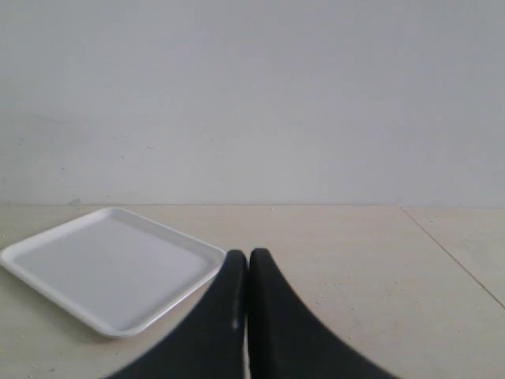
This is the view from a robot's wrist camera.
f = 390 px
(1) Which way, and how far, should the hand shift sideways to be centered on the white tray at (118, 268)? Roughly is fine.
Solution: It comes to 17cm to the left.
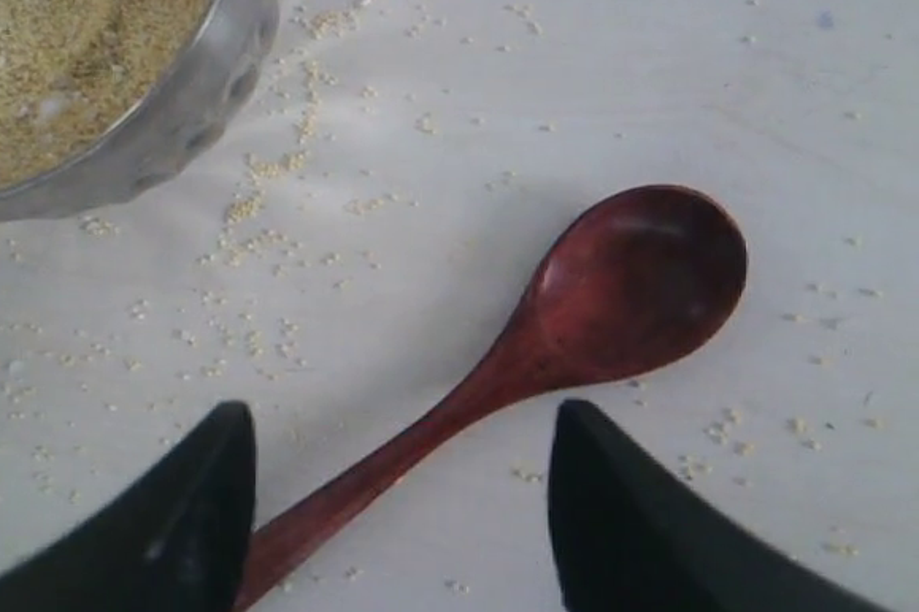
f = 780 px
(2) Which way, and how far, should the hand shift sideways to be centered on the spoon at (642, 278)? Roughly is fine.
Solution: It comes to 6cm to the right.
